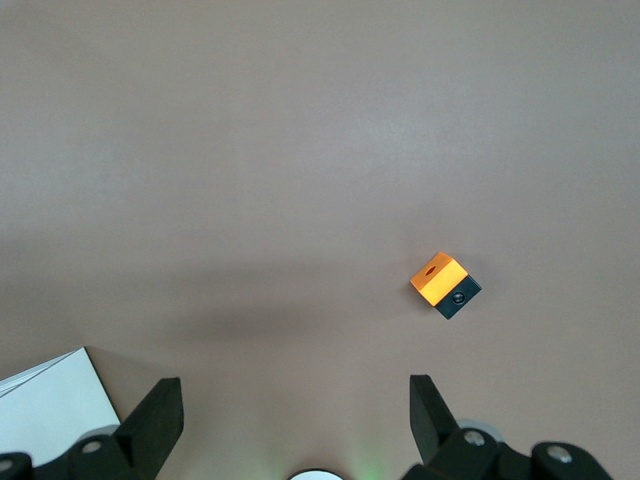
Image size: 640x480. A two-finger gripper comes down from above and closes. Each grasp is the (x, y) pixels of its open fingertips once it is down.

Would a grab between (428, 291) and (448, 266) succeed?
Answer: No

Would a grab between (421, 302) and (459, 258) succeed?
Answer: Yes

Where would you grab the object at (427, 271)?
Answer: [[430, 308], [462, 263]]

